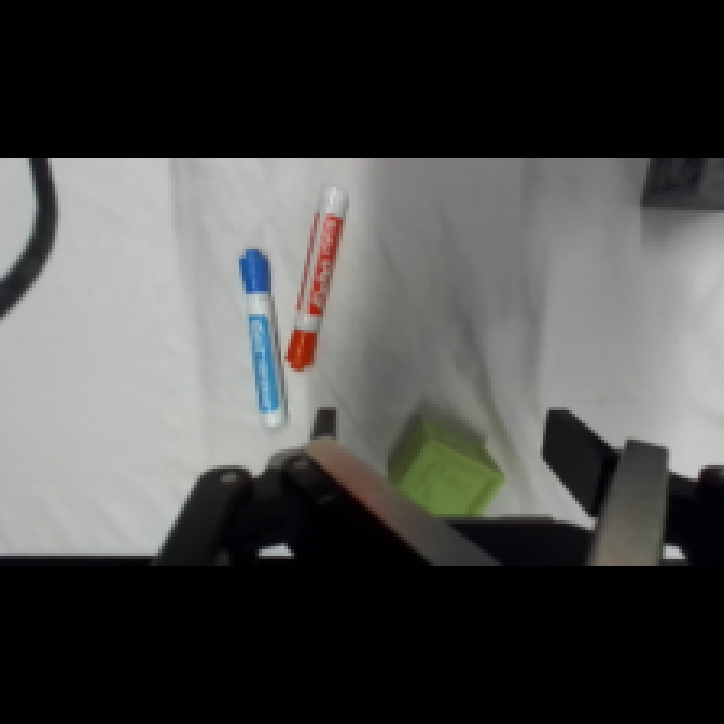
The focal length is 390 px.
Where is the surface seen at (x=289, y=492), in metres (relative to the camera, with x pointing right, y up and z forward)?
(-0.019, -0.033, 0.103)

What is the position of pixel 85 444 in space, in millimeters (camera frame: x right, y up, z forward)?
(-215, -60, 303)

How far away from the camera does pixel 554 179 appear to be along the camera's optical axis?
0.252m

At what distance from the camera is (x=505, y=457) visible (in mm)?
290

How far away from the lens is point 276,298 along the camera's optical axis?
0.277 m

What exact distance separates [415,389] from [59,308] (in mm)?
265

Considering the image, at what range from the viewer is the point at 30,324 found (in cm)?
28.8

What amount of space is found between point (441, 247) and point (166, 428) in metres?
0.242

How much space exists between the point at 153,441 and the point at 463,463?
0.231m

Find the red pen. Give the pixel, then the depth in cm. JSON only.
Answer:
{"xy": [318, 276], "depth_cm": 26.5}

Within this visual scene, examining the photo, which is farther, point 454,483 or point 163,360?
point 163,360

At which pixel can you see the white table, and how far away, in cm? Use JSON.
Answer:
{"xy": [130, 405], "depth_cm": 29.6}

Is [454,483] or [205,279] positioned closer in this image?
[454,483]

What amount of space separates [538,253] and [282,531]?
0.242m

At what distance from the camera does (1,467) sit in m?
0.310

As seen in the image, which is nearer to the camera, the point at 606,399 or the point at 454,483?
the point at 454,483

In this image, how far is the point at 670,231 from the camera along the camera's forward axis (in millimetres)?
255

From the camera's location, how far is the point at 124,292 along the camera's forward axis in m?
0.280

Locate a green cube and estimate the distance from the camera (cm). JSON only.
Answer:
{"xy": [444, 470], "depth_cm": 24.3}

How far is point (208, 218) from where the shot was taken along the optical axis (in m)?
0.268

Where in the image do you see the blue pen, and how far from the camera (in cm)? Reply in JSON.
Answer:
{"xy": [263, 337], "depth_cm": 27.4}
